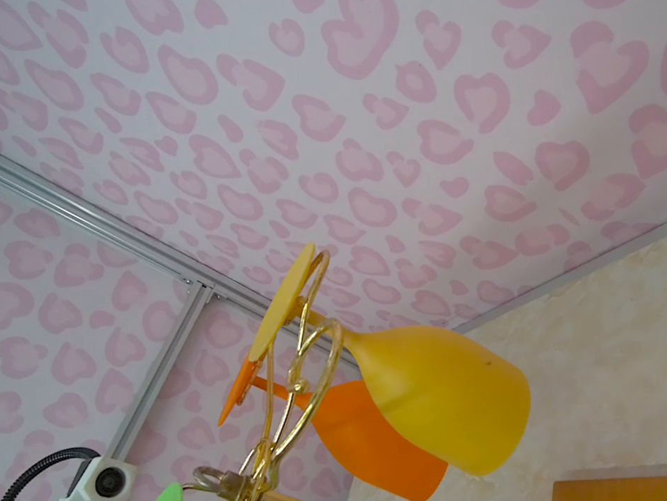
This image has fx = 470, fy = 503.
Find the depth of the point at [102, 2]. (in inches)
approximately 23.8 in
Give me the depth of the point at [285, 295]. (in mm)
approximately 289 mm
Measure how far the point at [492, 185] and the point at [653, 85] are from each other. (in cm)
approximately 19.6 cm
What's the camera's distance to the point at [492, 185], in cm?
approximately 56.2 cm
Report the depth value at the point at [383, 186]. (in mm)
approximately 635 mm
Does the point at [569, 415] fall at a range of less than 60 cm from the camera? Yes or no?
yes
